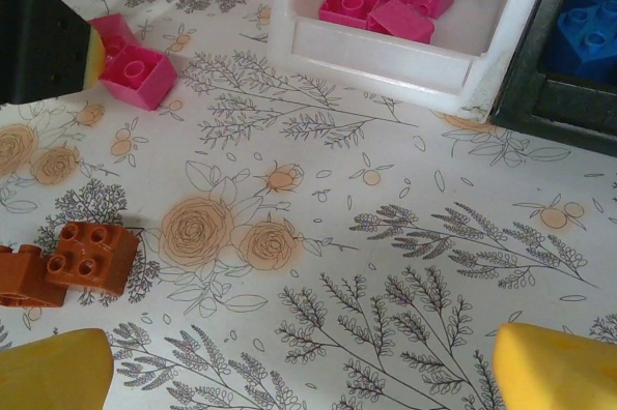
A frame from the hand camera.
Operator: To reach the orange-brown lego at x=94, y=253, does the pink lego at x=394, y=18 need to go left or right, judging by the image?
Robot: left
Operator: The pink lego at x=394, y=18 stays where it is. Does the orange-brown lego at x=94, y=253 need to move up or down in the image to get there?
Robot: up
Operator: Would the fingertips undershoot the pink lego at x=394, y=18 if the gripper advanced 20 inches?
Robot: nope
